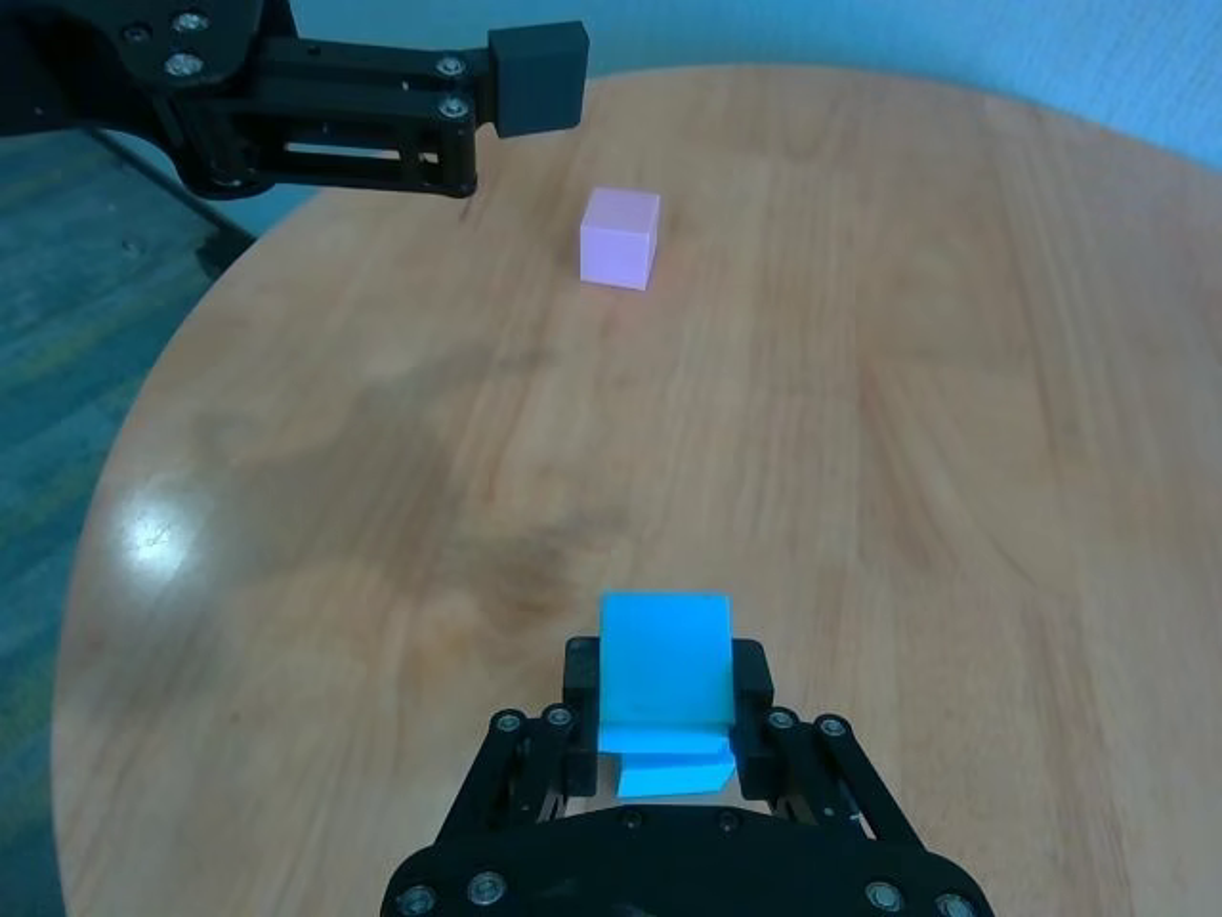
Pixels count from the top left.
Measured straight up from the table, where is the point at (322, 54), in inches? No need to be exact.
7 inches.
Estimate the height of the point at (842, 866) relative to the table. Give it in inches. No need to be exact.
5 inches.
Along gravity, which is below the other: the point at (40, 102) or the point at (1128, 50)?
The point at (1128, 50).
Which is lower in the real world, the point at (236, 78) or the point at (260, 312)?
The point at (260, 312).
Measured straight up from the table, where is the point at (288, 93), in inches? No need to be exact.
7 inches.
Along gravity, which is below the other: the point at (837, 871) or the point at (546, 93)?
The point at (837, 871).
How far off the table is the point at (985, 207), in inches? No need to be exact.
0 inches.
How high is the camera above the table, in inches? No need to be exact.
9 inches.
